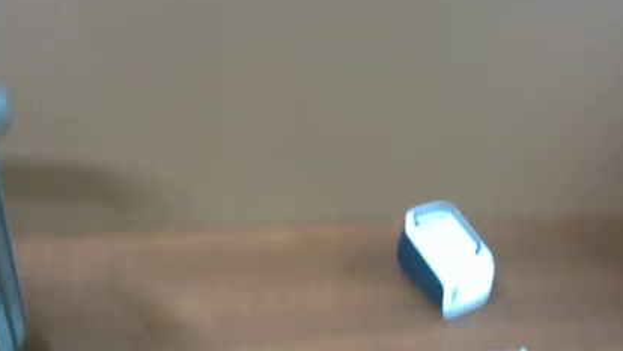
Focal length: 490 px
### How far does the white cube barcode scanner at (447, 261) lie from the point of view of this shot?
The depth is 60.9cm.

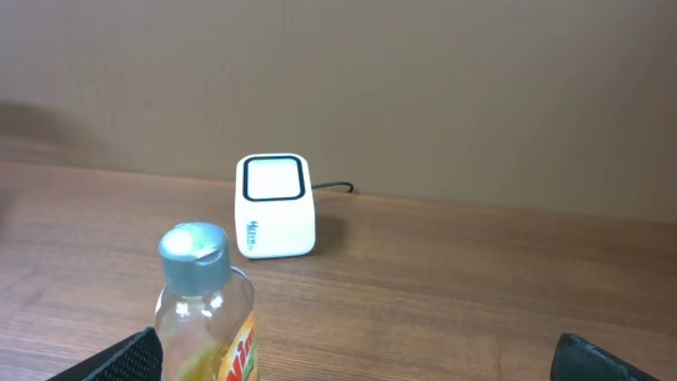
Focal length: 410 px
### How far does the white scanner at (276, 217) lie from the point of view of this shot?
The depth is 45.3cm.

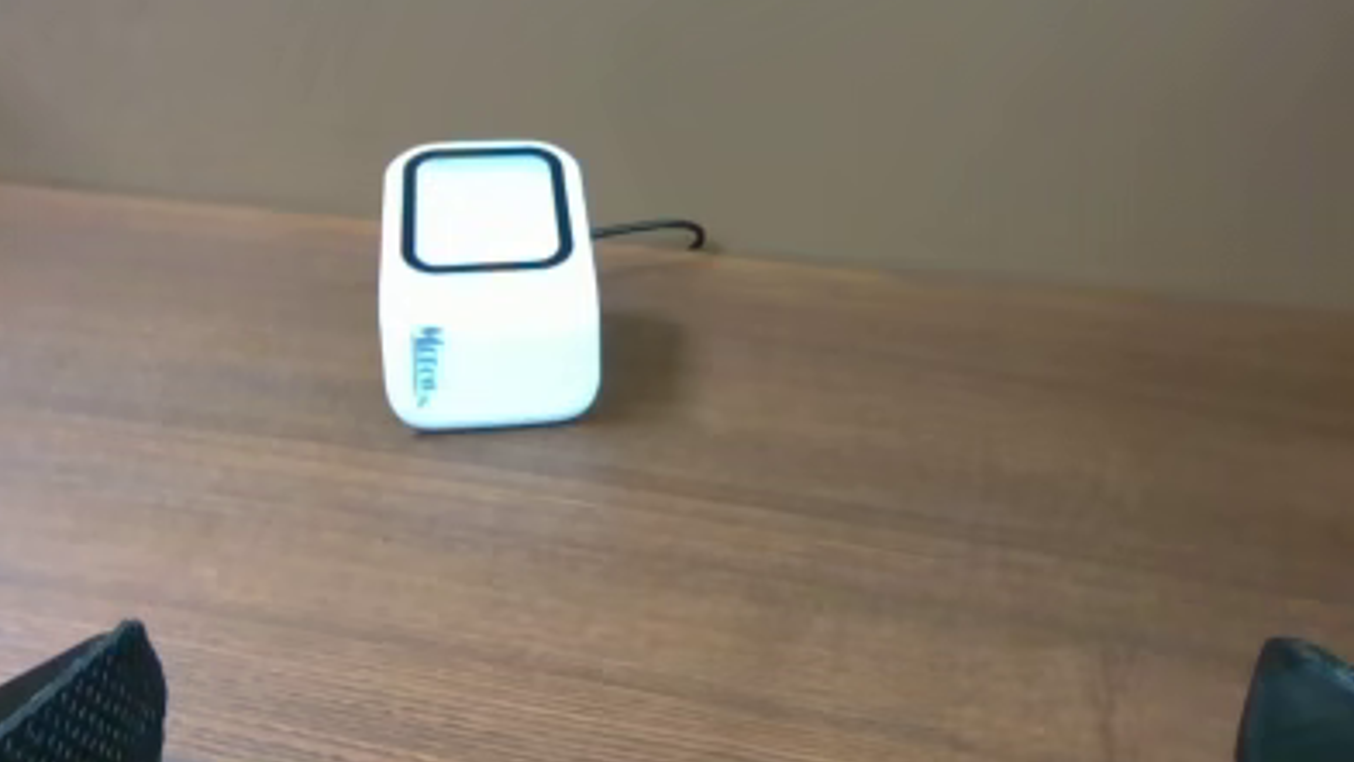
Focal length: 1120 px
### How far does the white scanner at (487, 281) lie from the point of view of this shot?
The depth is 46.0cm.

